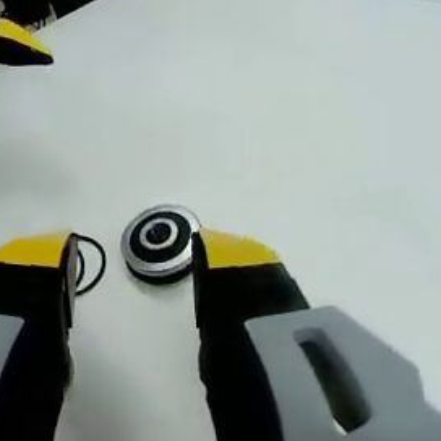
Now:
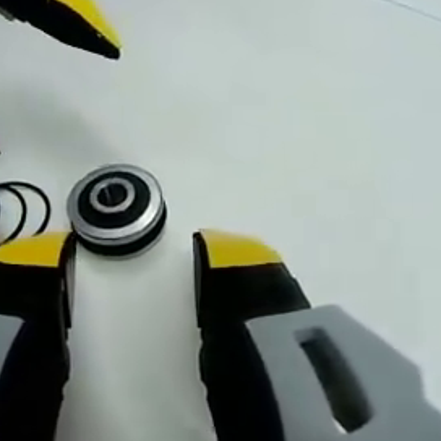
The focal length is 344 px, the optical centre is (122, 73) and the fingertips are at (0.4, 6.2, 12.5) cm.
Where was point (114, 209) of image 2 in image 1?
[161, 246]
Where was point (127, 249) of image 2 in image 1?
[173, 278]
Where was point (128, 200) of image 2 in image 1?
[173, 236]
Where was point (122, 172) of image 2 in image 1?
[164, 212]
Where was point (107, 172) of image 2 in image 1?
[151, 214]
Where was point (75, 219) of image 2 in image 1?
[128, 257]
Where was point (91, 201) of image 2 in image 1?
[141, 241]
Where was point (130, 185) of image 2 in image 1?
[172, 223]
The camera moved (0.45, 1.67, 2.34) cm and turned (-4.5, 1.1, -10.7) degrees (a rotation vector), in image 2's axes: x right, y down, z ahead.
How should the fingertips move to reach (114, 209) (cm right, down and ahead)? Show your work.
Match in image 1: (161, 246)
Lens distortion: too large to triangulate
Depth ~ 13.3 cm
Right of the camera ~ -0.3 cm
Down from the camera ~ 5.6 cm
From the fingertips = (right, down, depth) - fingertips = (-0.3, 5.6, 13.3) - (0.4, 6.2, 12.5) = (-0.7, -0.6, 0.8) cm
Between the fingers? maybe
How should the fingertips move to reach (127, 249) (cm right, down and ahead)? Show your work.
Match in image 1: (173, 278)
Lens distortion: too large to triangulate
Depth ~ 13.1 cm
Right of the camera ~ 0.2 cm
Down from the camera ~ 7.4 cm
From the fingertips = (right, down, depth) - fingertips = (0.2, 7.4, 13.1) - (0.4, 6.2, 12.5) = (-0.2, 1.2, 0.6) cm
Between the fingers? maybe
